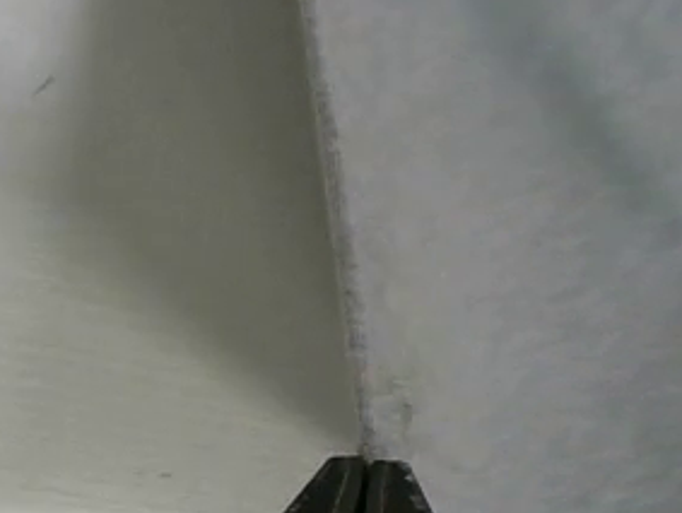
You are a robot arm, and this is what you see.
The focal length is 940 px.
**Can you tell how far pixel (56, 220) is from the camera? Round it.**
23 centimeters

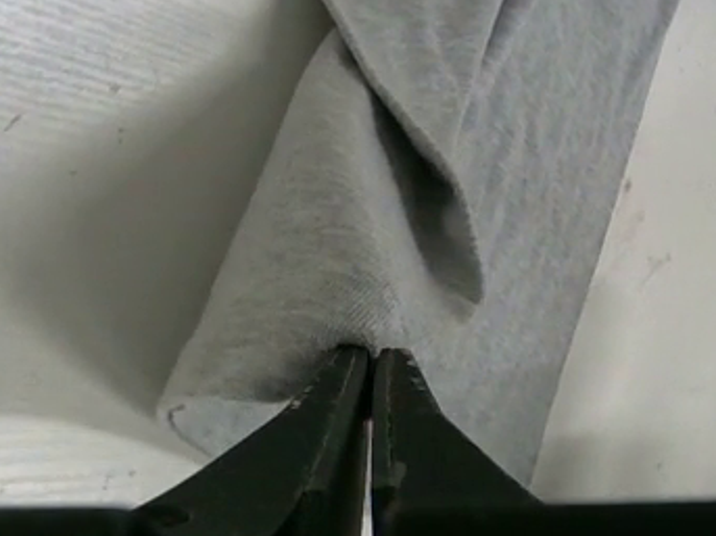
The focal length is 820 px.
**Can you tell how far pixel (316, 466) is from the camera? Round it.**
9 centimeters

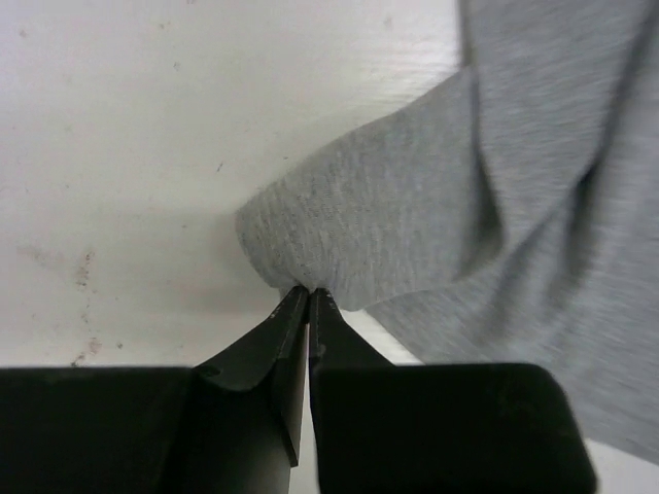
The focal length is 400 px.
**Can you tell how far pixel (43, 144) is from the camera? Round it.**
18 centimeters

